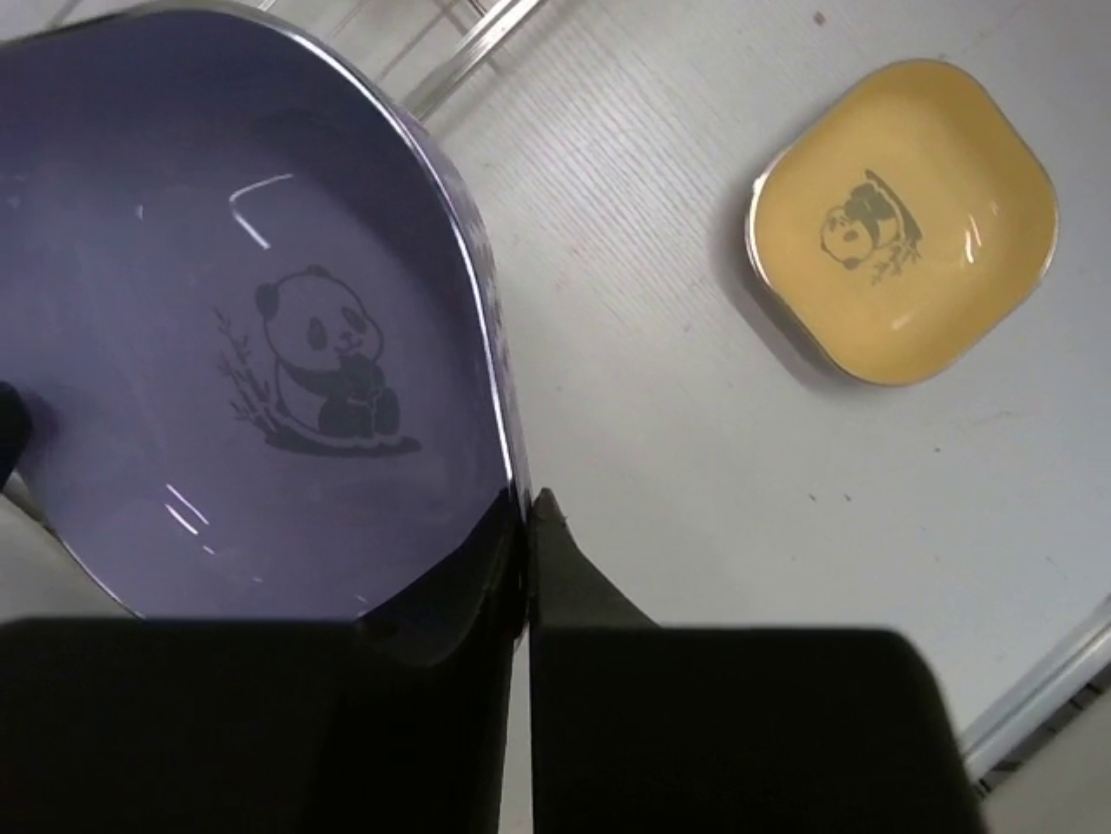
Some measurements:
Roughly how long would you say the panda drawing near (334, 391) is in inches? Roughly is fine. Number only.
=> 2
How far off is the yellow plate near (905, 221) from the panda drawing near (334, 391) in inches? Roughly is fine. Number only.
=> 13
